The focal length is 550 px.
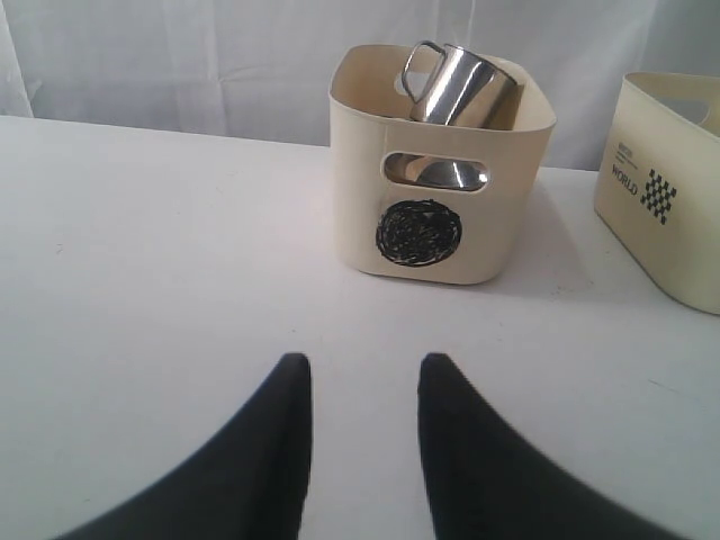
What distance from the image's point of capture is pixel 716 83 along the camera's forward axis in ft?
1.941

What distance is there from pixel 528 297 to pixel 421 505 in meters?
0.229

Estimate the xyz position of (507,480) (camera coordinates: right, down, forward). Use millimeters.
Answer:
(19, 30, 72)

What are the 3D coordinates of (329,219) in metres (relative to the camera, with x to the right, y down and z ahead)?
(-0.029, -0.025, 0.557)

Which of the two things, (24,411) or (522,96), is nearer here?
(24,411)

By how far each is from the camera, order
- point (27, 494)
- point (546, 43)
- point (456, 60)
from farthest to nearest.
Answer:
point (546, 43), point (456, 60), point (27, 494)

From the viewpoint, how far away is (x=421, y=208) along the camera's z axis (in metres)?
0.424

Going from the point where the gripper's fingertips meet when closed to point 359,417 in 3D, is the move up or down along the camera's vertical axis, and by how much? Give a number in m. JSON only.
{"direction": "down", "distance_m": 0.074}

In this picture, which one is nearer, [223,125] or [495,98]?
[495,98]

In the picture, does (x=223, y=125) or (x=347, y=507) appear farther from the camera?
(x=223, y=125)

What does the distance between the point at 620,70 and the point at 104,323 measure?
0.650 meters

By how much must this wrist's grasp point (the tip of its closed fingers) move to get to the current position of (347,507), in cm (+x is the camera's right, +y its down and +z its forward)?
(-0.7, 10.4, 16.8)

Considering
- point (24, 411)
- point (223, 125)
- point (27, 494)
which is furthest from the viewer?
point (223, 125)

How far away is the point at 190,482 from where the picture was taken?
71mm

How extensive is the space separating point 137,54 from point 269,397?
740 mm

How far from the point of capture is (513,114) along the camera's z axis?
544mm

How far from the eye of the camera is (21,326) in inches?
15.12

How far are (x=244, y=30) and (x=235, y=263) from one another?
1.206 ft

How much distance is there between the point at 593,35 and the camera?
68.1 centimetres

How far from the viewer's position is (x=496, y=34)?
690mm

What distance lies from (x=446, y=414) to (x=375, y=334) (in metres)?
0.321

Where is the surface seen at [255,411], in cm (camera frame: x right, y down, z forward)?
(-1.7, 2.7, 9.1)

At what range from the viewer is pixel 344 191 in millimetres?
438

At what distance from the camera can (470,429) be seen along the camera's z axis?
85 mm

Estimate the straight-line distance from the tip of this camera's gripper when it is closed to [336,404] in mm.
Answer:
239

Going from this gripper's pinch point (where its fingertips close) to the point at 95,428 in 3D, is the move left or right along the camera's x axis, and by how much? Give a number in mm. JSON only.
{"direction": "left", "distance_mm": 151}

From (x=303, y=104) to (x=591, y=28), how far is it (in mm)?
370
